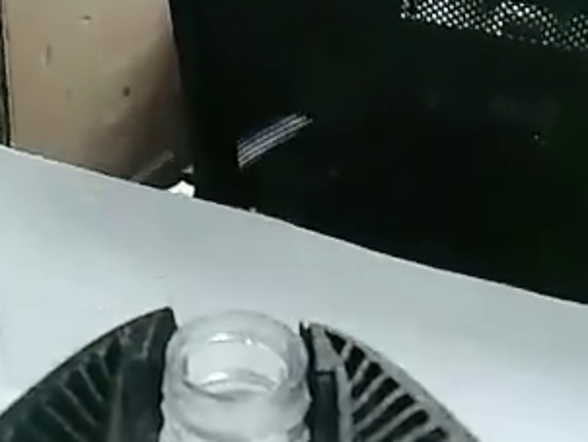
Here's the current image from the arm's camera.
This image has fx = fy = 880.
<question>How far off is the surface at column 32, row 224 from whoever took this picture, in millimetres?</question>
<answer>Approximately 492 millimetres</answer>
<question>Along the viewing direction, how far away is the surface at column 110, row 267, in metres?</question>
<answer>Approximately 0.460 metres</answer>
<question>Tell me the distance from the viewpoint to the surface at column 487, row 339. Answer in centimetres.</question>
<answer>Approximately 43.2 centimetres</answer>
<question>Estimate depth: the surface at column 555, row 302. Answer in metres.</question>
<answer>Approximately 0.466 metres</answer>
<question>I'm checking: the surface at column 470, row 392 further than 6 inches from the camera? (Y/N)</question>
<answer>Y</answer>
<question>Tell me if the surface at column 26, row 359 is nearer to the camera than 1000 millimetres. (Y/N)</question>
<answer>Y</answer>
